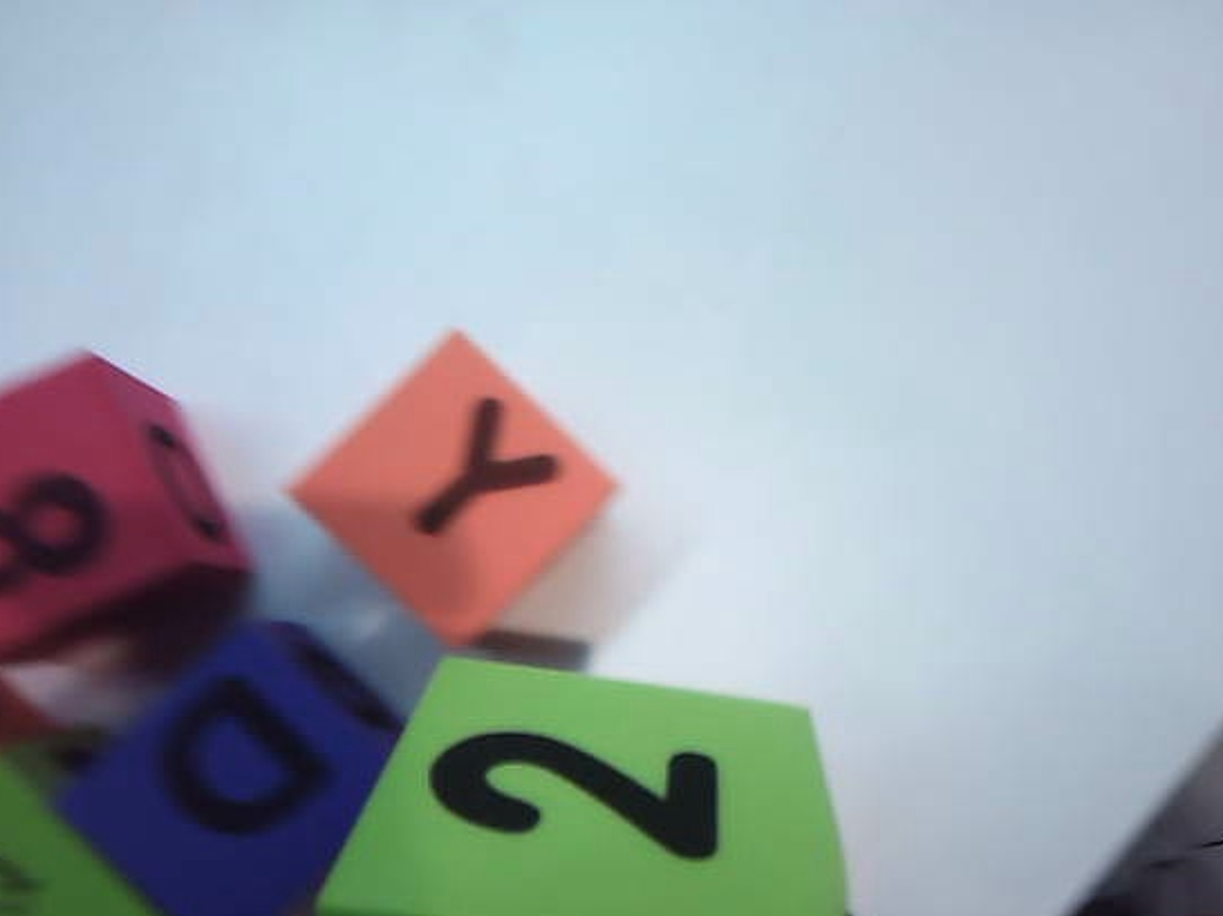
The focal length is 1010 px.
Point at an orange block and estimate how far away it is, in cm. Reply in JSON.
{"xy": [453, 491], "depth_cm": 21.5}
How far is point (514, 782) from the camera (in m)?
0.11
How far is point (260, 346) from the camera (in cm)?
26.1
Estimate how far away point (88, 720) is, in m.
0.25
